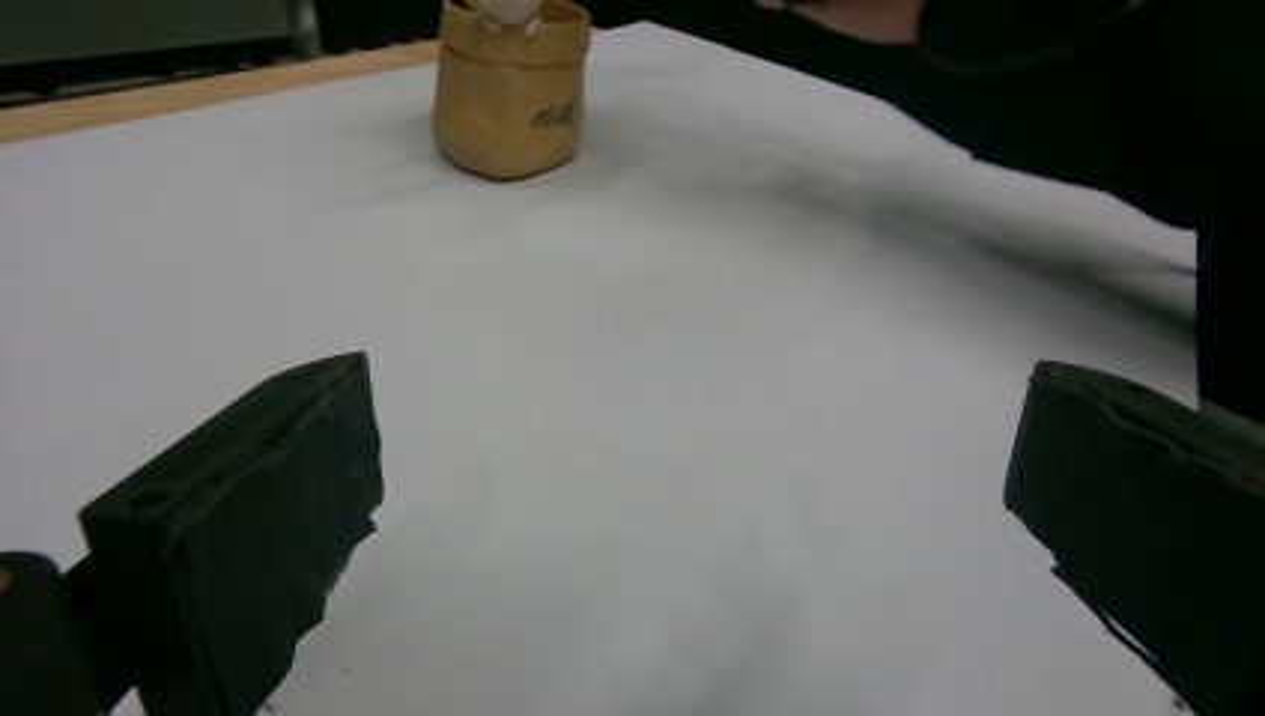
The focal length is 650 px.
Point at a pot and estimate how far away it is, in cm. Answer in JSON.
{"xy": [511, 90], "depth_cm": 32.0}
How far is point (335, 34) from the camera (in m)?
1.858
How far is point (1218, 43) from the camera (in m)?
0.267
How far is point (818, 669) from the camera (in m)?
0.166
